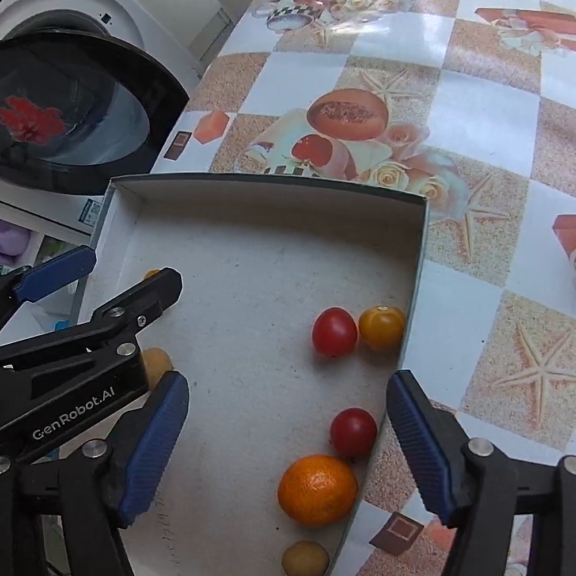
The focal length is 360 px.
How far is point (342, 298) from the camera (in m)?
0.178
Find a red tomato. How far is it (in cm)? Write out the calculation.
Pixel: (334, 332)
Edges: (334, 307), (334, 357)
Span in the image = 357 - 307 = 50 px
Physical span ~ 2.3 cm
Depth = focal length * physical span / span in the image = 360 * 2.3 / 50 = 16.6 cm
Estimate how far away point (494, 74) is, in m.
0.164
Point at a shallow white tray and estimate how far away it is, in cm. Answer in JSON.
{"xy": [272, 193], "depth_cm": 18.4}
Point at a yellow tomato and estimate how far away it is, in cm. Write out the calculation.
Pixel: (382, 327)
Edges: (380, 352), (382, 305)
Span in the image = sqrt((382 - 380)**2 + (352 - 305)**2) = 47 px
Physical span ~ 2.1 cm
Depth = focal length * physical span / span in the image = 360 * 2.1 / 47 = 16.1 cm
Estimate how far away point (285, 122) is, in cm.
21.5
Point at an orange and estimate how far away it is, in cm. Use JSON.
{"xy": [317, 490], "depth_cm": 13.5}
